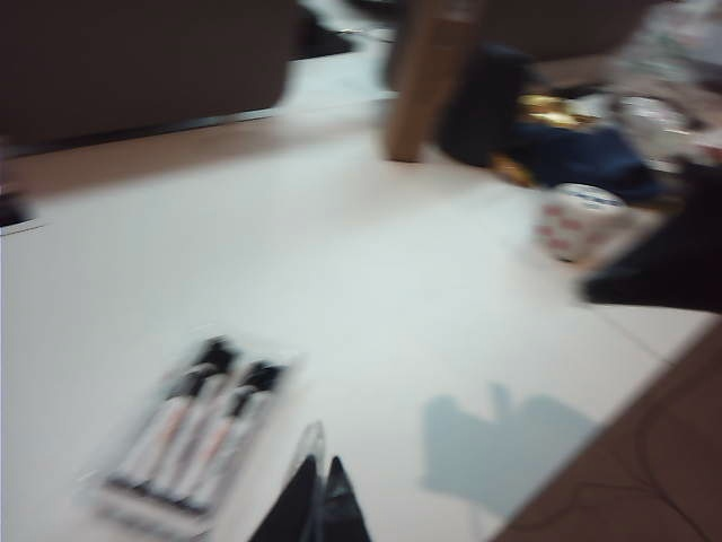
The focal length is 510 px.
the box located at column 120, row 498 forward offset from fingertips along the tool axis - 17.9 centimeters.
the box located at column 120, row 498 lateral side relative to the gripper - Left.
